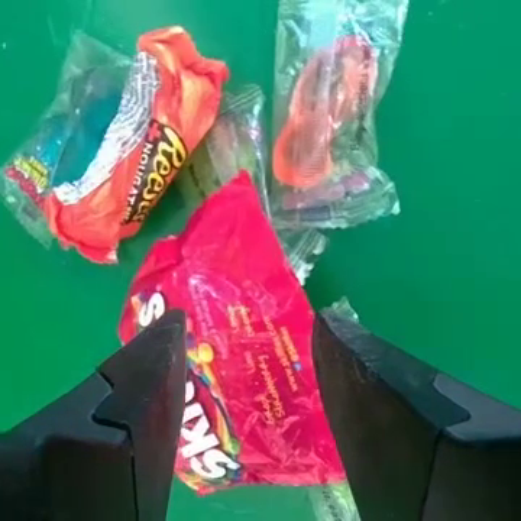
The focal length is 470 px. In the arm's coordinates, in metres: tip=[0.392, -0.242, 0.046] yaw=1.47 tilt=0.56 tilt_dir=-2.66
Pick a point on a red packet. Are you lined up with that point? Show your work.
Red packet: pixel (235, 348)
Spot straight below the gripper: (283, 333)
Offset right in the image ≈ -0.014 m
Offset up in the image ≈ -0.004 m
Image right, in the arm's axes = (cos(yaw), sin(yaw)) = (cos(1.47), sin(1.47)) = (0.101, 0.995)
Image up, in the arm's axes = (-sin(yaw), cos(yaw)) = (-0.995, 0.101)
Move = offset right · image right + offset up · image up = -0.014 · (0.101, 0.995) + (-0.004) · (-0.995, 0.101) = (0.003, -0.014) m
Target = tip + move = (0.392, -0.242) + (0.003, -0.014) = (0.395, -0.256) m
Length of the move = √(0.003² + (-0.014)²) = 0.014 m
Lined up (within 0.02 m)? 0.014 < 0.02, so yes
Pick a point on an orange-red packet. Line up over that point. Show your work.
Orange-red packet: pixel (135, 145)
Spot straight below the gripper: (283, 333)
Offset right in the image ≈ -0.045 m
Offset up in the image ≈ 0.057 m
Image right, in the arm's axes = (cos(yaw), sin(yaw)) = (cos(1.47), sin(1.47)) = (0.101, 0.995)
Image up, in the arm's axes = (-sin(yaw), cos(yaw)) = (-0.995, 0.101)
Move = offset right · image right + offset up · image up = -0.045 · (0.101, 0.995) + 0.057 · (-0.995, 0.101) = (-0.061, -0.039) m
Target = tip + move = (0.392, -0.242) + (-0.061, -0.039) = (0.331, -0.281) m
Length of the move = √((-0.061)² + (-0.039)²) = 0.072 m
Lined up before the move (within 0.02 m)? 0.072 ≥ 0.02, so no
